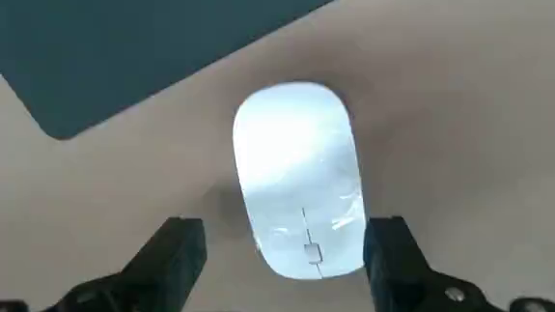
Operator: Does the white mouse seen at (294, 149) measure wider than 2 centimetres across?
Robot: yes
